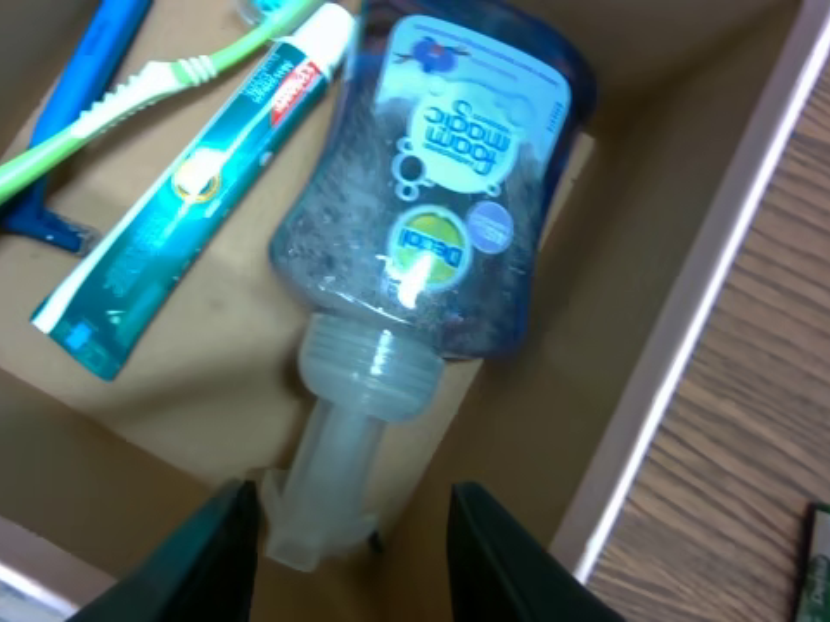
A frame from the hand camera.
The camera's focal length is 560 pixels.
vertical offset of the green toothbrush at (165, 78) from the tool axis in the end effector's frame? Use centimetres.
6.4 cm up
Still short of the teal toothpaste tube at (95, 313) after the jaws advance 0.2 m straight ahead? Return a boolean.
false
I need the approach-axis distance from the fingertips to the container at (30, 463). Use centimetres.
approx. 2.6 cm
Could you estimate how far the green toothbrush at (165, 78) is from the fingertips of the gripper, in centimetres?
approx. 15.4 cm
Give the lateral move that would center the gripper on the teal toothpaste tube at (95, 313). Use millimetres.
77 mm to the left
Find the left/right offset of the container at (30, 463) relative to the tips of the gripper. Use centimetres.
7.0 cm to the left
